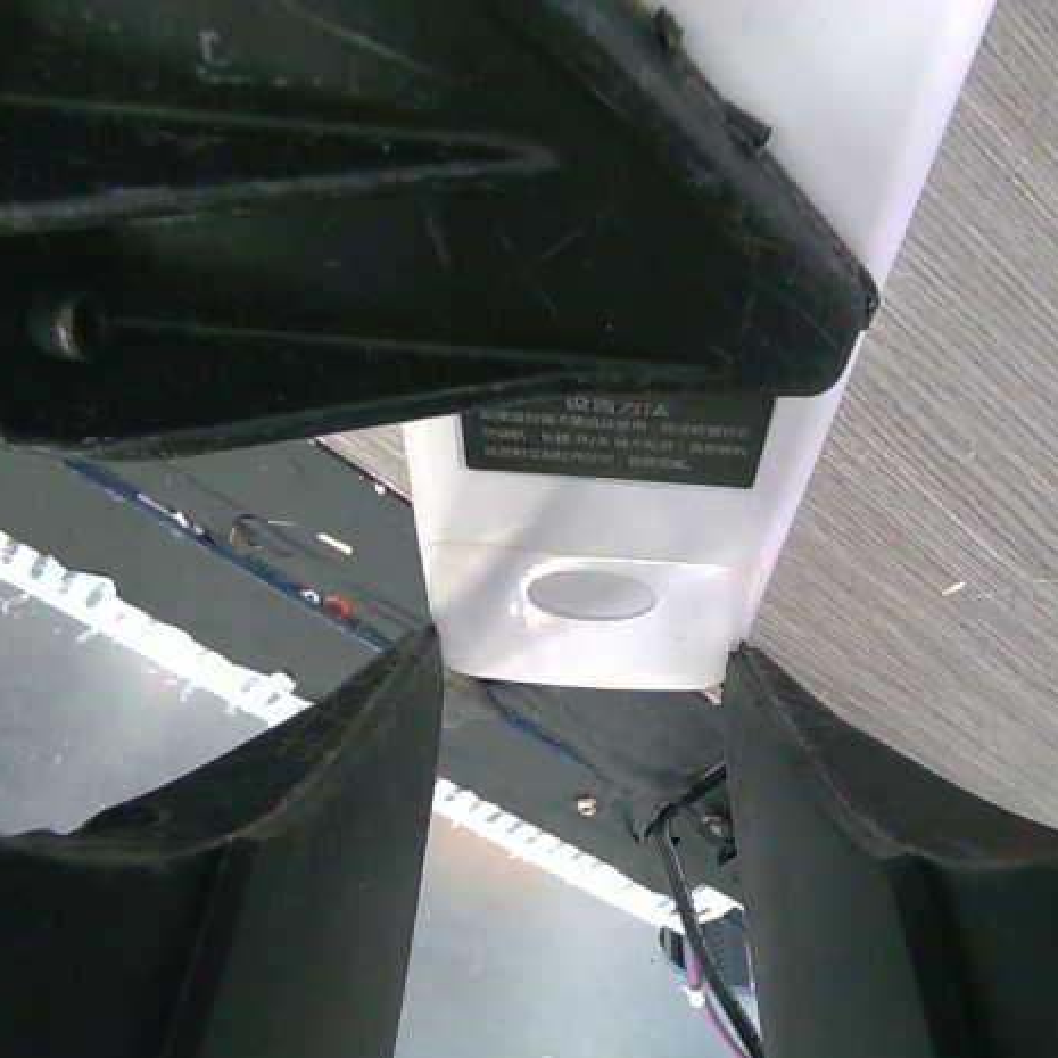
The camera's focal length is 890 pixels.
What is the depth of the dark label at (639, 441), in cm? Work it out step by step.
Physical span ≈ 3.6 cm
Edge pixels: (464, 439), (763, 443)
Span in pixels = sqrt((763 - 464)^2 + (443 - 439)^2) = 299 px
Distance = focal length * physical span / span in pixels = 890 * 3.6 / 299 = 10.7 cm
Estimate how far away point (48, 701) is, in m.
0.362
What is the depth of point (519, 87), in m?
0.064
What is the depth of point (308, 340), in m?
0.082
